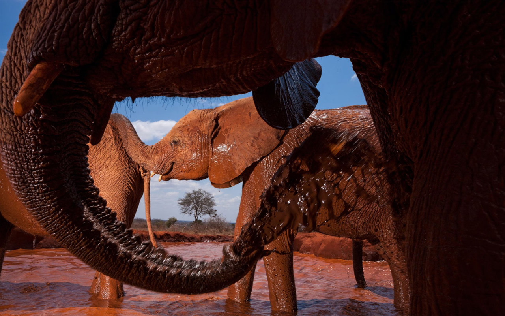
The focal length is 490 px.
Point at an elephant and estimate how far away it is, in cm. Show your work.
Pixel: (255, 166)
Edges: (112, 115), (403, 245)
Span in pixels = √((403 - 112)² + (245 - 115)²) = 319 px
Real span ≈ 275.0 cm
Distance from the camera = focal length × real span / span in pixels = 490 × 275.0 / 319 = 422.4 cm
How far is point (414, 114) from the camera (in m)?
2.194
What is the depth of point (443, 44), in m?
2.113
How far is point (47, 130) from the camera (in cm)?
242.2
